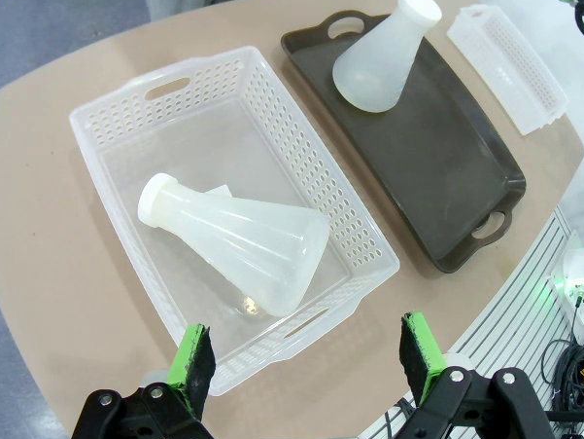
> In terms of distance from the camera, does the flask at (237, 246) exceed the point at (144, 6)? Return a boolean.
False
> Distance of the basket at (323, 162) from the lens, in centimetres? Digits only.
35.1
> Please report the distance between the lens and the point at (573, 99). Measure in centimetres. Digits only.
109.2
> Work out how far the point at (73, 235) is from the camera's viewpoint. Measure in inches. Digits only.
12.5
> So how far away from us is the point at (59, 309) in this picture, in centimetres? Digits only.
29.2
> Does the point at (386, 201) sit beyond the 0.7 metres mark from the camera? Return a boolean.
False
